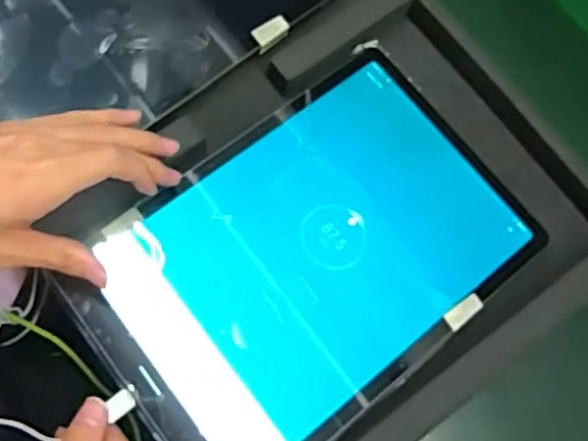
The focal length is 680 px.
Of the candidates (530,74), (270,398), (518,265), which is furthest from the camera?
(530,74)

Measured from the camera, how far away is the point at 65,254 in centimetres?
33.5

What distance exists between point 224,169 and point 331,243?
0.253 feet

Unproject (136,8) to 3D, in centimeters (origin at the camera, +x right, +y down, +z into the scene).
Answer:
(-10.2, -13.9, 42.5)

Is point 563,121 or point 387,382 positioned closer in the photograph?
point 387,382

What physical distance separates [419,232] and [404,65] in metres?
0.11

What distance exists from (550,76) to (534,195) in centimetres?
10.2

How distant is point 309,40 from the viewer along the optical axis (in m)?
0.43

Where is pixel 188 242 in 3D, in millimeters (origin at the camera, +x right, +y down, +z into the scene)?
(-62, 12, 397)

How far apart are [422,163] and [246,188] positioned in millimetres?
114

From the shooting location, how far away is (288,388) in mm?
386

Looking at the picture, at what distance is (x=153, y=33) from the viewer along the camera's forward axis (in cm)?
42.2

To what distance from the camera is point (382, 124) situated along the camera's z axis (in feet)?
1.44

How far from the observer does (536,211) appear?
1.442 ft

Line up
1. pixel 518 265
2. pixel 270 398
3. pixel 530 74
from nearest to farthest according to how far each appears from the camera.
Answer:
pixel 270 398
pixel 518 265
pixel 530 74

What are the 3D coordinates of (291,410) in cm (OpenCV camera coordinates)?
(-0.3, 10.2, 38.2)

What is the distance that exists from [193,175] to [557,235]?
0.22 metres

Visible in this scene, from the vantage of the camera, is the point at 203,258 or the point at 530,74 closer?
the point at 203,258

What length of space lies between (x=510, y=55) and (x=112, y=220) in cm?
29.7

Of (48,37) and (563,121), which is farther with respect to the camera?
(563,121)

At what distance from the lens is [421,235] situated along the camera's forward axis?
425 mm

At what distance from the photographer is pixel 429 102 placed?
451 millimetres

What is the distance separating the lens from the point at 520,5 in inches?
19.45
